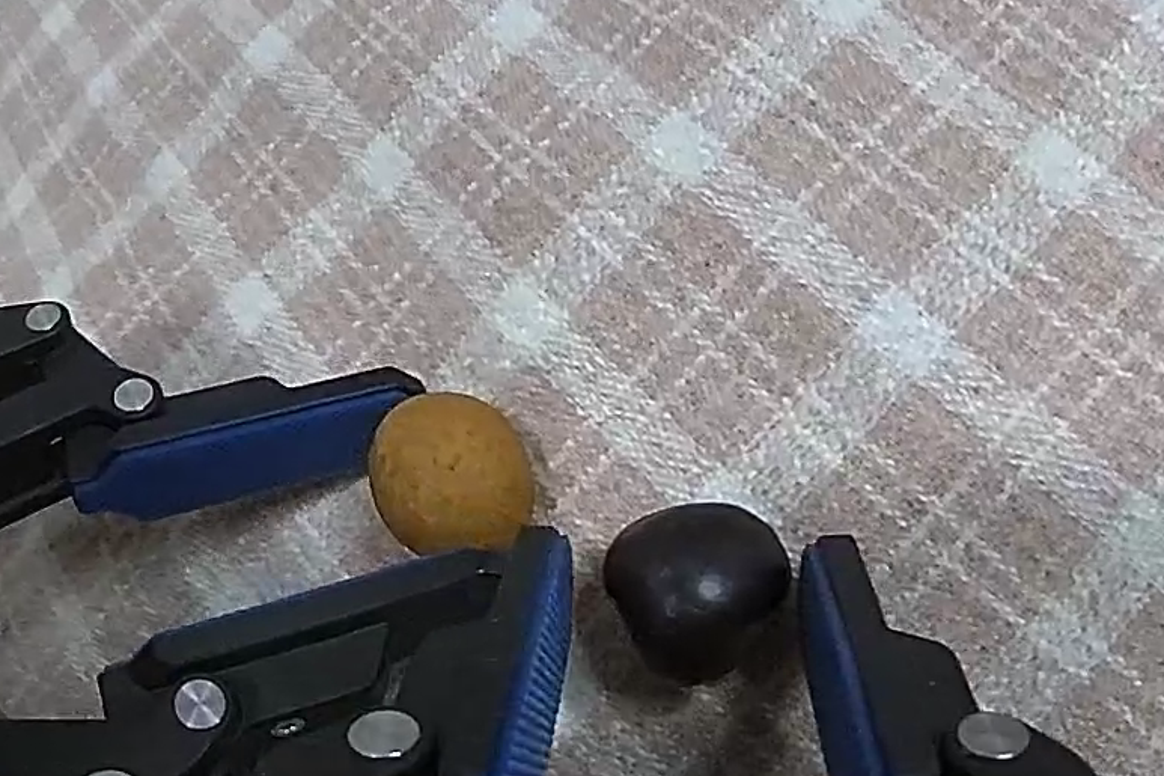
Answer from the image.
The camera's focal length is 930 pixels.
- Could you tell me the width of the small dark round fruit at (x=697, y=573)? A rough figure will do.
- 0.02m
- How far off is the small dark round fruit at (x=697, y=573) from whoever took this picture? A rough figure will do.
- 0.12m
